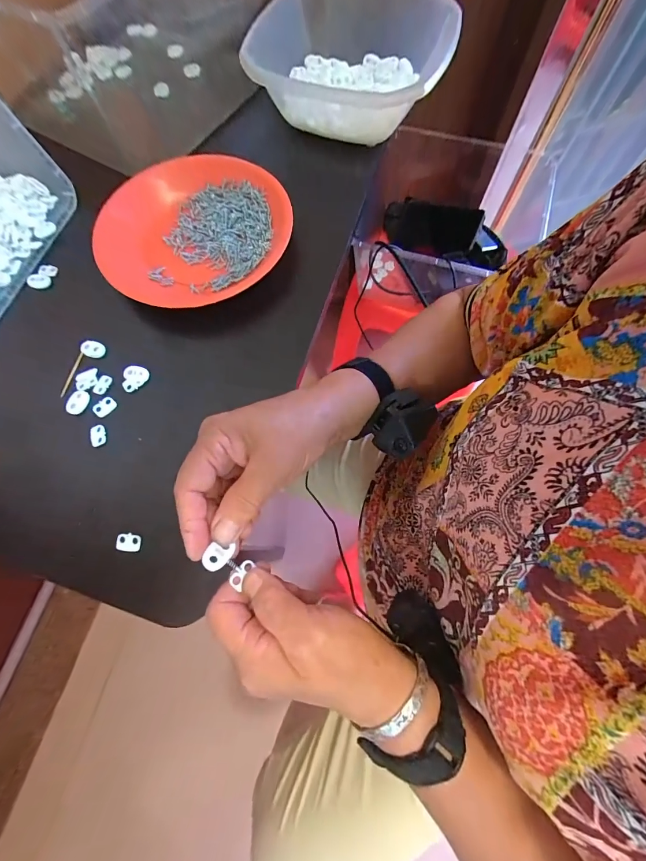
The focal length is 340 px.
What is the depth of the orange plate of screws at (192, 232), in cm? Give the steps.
Endpoints: (92, 229), (293, 228)
Actual size ≈ 20.5 cm
Size in pixels = √((293 − 92)² + (229 − 228)²) = 201 px
Depth = focal length × actual size ÷ size in pixels = 340 × 20.5 ÷ 201 = 34.7 cm
